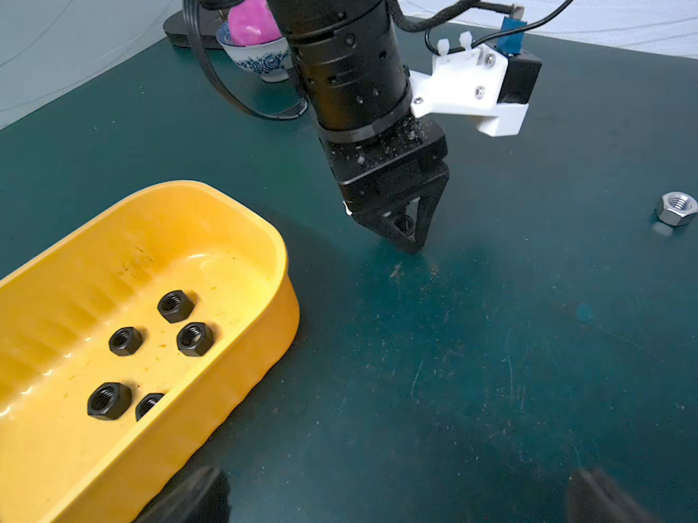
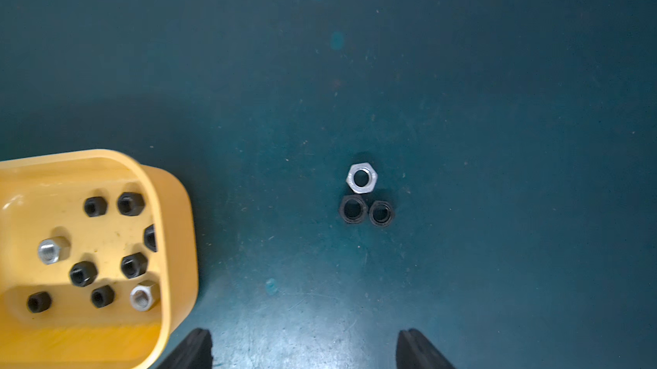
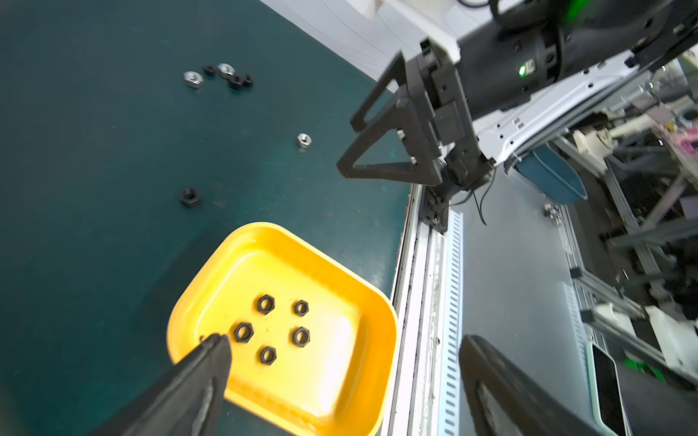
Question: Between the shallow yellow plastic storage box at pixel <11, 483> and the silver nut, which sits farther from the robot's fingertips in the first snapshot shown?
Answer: silver nut

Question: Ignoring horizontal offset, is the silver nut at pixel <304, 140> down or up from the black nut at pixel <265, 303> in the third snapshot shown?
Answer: up

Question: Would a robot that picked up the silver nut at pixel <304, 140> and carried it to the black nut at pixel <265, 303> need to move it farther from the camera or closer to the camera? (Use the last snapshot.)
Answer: closer

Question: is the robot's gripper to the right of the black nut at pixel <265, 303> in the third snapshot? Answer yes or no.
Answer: Yes.

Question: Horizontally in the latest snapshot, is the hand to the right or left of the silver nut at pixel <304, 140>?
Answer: right

